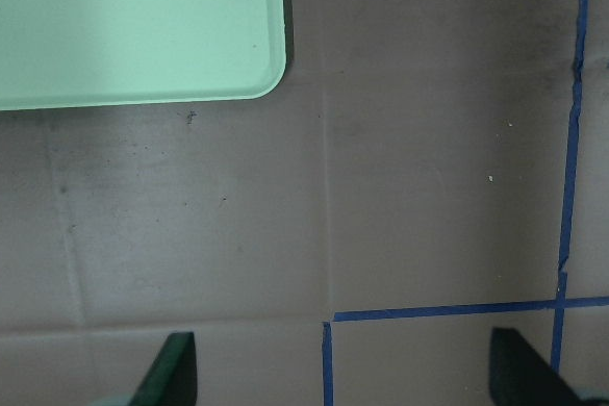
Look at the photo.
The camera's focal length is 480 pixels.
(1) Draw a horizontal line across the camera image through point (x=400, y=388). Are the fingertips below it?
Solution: No.
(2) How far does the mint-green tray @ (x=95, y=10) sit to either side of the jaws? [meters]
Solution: From here, 0.192 meters left.
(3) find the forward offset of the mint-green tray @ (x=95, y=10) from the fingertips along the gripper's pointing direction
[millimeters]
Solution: Roughly 266 millimeters.
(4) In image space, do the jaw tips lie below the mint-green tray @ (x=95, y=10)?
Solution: Yes.
